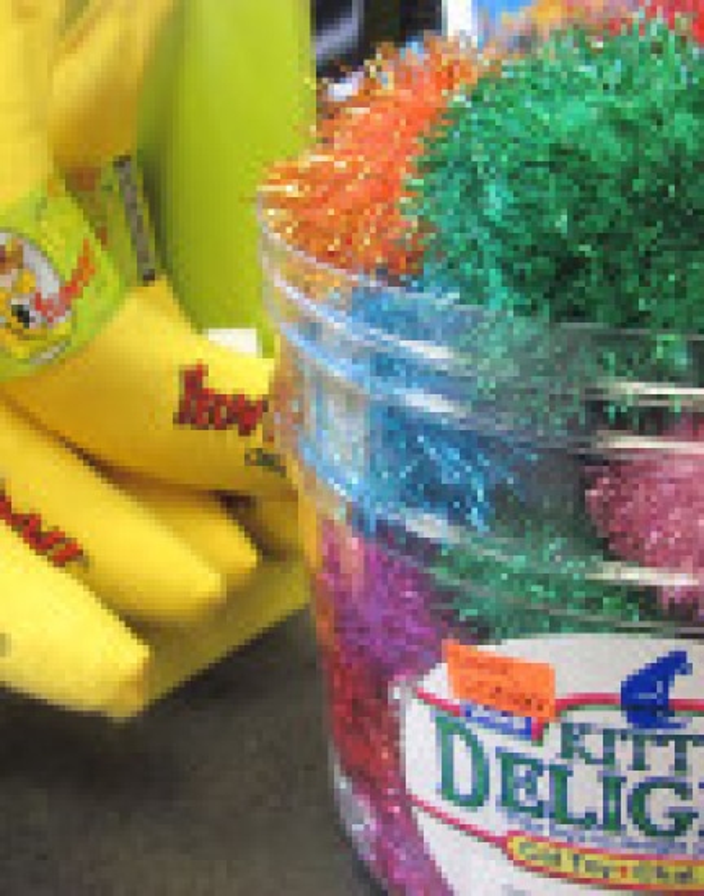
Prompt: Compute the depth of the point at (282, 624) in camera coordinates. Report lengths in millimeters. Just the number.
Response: 507

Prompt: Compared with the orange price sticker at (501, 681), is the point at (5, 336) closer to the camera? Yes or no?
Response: No

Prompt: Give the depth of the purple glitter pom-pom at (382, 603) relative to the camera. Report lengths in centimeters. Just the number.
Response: 37.6

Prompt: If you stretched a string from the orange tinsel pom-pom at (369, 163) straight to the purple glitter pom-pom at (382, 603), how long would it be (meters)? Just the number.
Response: 0.078

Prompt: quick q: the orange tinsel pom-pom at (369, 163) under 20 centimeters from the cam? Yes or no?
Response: No

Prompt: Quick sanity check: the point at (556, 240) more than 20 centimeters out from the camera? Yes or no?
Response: Yes

